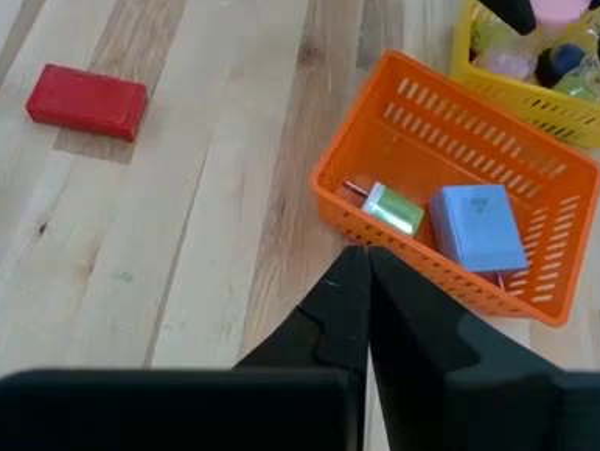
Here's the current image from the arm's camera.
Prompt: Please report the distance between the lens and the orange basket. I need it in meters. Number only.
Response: 0.352

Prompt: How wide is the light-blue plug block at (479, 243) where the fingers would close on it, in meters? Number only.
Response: 0.049

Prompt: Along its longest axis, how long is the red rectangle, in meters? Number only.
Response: 0.064

